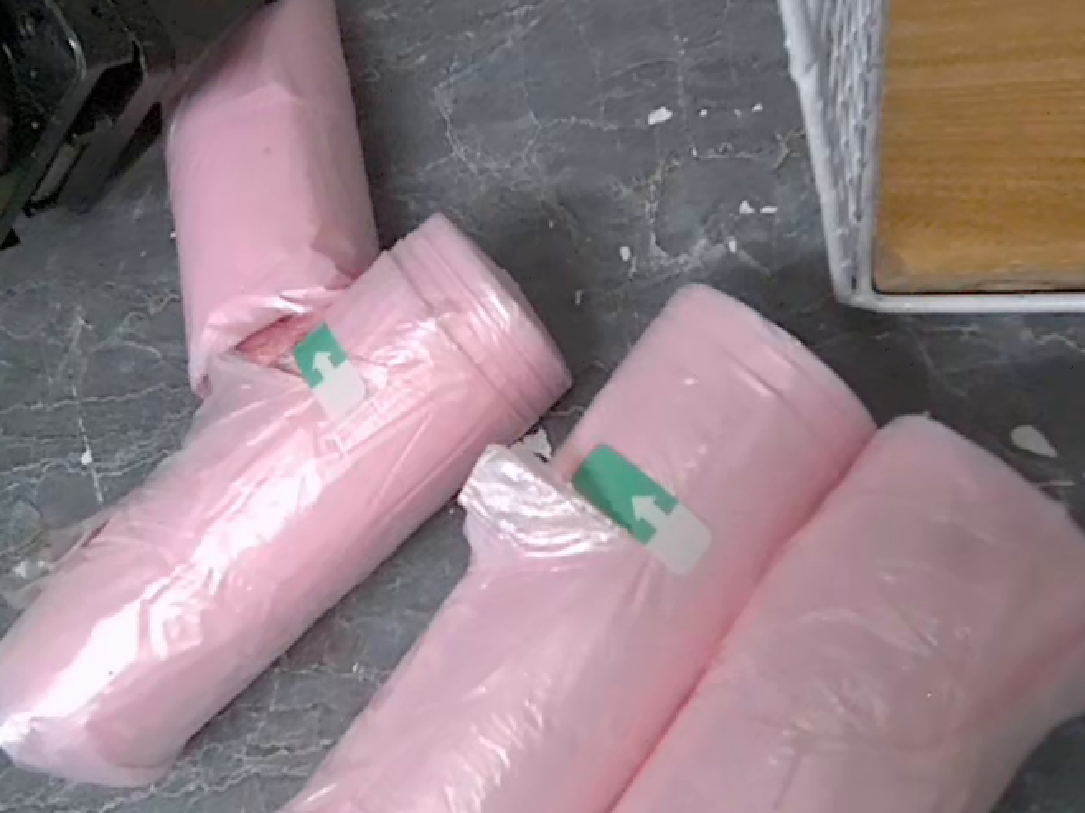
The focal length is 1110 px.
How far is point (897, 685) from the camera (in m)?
0.172
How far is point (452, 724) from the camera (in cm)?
20.1
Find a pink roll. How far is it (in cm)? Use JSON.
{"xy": [459, 798], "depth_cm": 19.5}
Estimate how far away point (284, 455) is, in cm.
23.4
